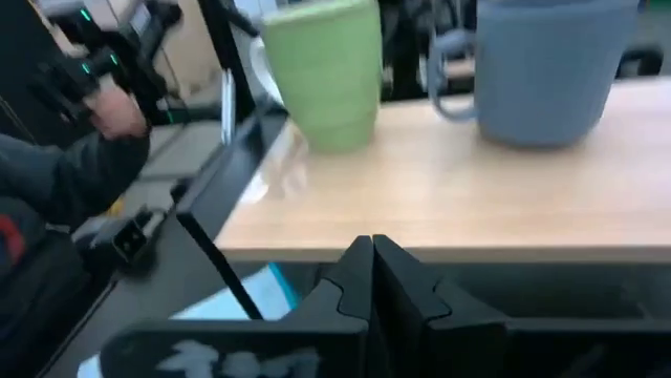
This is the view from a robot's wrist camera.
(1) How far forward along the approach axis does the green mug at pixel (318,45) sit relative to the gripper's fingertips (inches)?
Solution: 5.7 in
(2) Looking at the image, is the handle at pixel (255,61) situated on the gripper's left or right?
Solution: left
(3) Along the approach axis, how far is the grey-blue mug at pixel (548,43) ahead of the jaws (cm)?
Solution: 11.0 cm
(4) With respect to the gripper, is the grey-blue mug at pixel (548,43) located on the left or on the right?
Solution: right
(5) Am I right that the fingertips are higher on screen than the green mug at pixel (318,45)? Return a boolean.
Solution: false
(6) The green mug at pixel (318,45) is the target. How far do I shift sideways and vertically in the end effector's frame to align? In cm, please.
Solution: left 2.3 cm, then up 6.6 cm
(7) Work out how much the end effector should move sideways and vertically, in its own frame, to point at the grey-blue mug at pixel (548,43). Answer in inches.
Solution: right 4.3 in, then up 2.6 in
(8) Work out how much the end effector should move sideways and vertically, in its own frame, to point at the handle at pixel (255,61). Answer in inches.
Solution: left 3.2 in, then up 2.3 in
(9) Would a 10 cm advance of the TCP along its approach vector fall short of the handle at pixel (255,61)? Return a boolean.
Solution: true
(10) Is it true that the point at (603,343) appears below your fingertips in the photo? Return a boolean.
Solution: true
